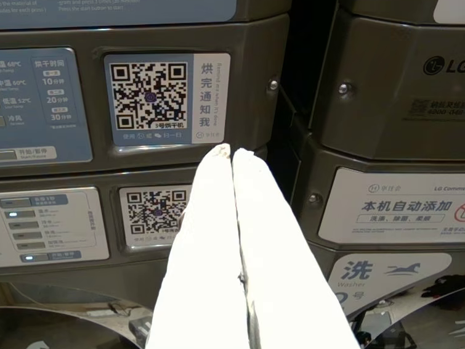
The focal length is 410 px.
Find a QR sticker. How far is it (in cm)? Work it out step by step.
Position in the image: (148, 82)
Opposite edges: (112, 96), (188, 94)
Size in the image = sqrt((188 - 112)^2 + (96 - 94)^2) = 76 px
Real size: about 6.3 cm
Distance from the camera = focal length * real size / size in the image = 410 * 6.3 / 76 = 34.0 cm
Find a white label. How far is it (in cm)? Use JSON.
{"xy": [389, 207], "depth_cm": 44.1}
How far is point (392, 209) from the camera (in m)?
0.442
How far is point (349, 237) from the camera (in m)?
0.469
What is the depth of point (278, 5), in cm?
31.5
